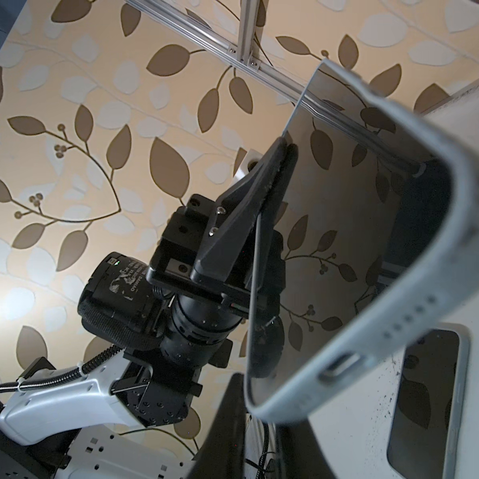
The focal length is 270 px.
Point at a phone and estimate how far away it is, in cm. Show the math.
Position in the image: (421, 451)
Edge pixels: (397, 397), (462, 405)
Apparent size = √((462 - 397)² + (405 - 397)²) = 65 px
Physical size ≈ 7.0 cm
Depth = focal length × physical size / apparent size = 270 × 7.0 / 65 = 29.1 cm
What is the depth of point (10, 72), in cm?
65.6
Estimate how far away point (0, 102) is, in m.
0.653
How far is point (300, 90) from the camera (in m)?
0.728
